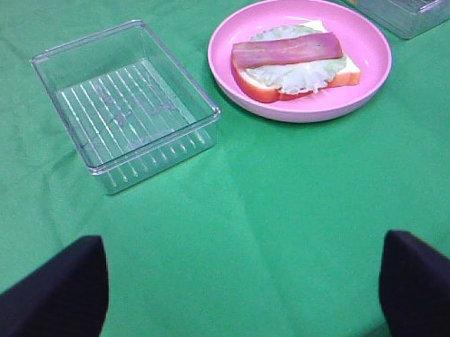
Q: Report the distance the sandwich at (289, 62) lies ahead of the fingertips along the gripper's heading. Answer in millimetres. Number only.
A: 406
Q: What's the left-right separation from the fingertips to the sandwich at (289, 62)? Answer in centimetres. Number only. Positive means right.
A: 6.0
